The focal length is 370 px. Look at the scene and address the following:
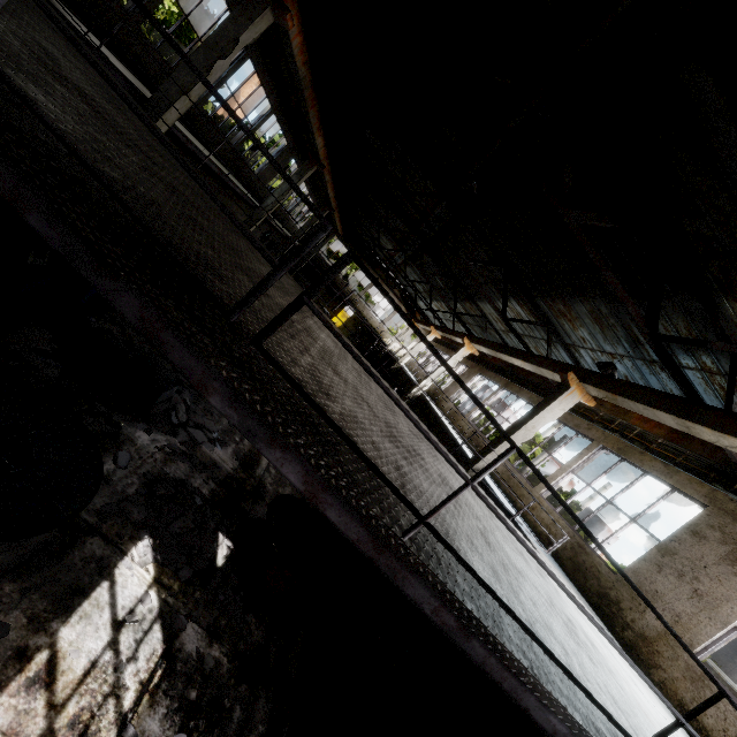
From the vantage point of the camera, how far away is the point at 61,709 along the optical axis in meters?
3.48

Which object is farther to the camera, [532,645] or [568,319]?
[568,319]

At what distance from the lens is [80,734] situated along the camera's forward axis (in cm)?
347

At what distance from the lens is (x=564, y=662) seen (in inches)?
101

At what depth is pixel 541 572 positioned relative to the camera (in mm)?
5348

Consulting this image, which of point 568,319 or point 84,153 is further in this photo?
point 568,319

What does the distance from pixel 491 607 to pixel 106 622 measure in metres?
4.63

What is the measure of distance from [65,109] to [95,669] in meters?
5.12

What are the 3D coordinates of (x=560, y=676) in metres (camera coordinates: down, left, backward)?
(1.85, -1.15, -2.21)

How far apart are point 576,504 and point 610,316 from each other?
2807 centimetres

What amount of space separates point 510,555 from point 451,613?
8.50 ft

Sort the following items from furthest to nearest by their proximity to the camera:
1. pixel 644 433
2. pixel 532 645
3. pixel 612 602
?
pixel 644 433, pixel 612 602, pixel 532 645

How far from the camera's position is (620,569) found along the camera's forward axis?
176 centimetres

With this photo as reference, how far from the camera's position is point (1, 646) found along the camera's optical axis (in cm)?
346

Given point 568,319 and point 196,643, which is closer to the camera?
point 196,643

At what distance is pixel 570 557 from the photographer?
9.80 metres

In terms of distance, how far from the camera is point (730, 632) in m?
6.65

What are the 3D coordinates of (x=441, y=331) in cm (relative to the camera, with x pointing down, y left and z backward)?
(-273, -533, -2684)

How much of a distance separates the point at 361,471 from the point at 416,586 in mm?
628

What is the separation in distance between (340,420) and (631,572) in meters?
9.85

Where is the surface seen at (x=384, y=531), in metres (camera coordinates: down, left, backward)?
(0.73, -0.07, -1.66)

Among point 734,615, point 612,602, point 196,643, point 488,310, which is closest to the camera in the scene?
point 196,643

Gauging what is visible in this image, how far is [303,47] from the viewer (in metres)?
10.4
